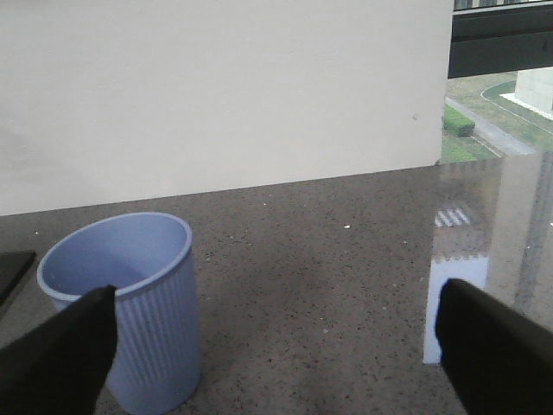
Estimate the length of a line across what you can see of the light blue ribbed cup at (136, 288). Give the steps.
True span ≈ 12.0 cm
Opposite edges: (93, 224), (198, 380)
Span in the image = √((198 - 93)² + (380 - 224)²) = 188 px
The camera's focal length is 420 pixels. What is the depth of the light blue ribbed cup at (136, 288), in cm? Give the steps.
Distance from the camera = focal length · true span / span in the image = 420 · 12.0 / 188 = 26.8 cm
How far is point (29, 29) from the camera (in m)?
0.439
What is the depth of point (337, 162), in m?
0.540
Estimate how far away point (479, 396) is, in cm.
9.6
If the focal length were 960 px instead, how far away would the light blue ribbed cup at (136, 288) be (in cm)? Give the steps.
Distance from the camera = focal length · true span / span in the image = 960 · 12.0 / 188 = 61.3 cm
